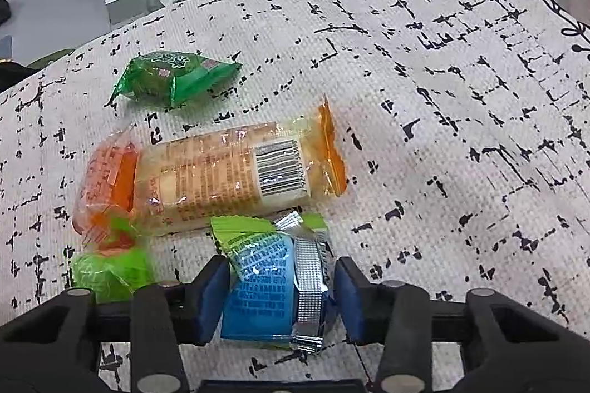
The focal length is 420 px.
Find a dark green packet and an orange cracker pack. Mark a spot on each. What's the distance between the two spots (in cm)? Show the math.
Dark green packet: pixel (171, 75), depth ≈ 21.1 cm
Orange cracker pack: pixel (216, 178), depth ≈ 17.4 cm
Difference across the image ≈ 6.1 cm
Depth difference = 21.1 - 17.4 = 3.7 cm
Distance = √(difference across the image² + depth difference²) = √(6.1² + 3.7²) = 7.1 cm
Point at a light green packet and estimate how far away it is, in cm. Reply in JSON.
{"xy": [113, 267], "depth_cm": 15.4}
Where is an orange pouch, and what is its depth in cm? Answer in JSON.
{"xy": [107, 184], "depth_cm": 18.9}
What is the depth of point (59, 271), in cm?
19.1
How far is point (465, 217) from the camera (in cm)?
15.8
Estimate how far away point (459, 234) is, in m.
0.158
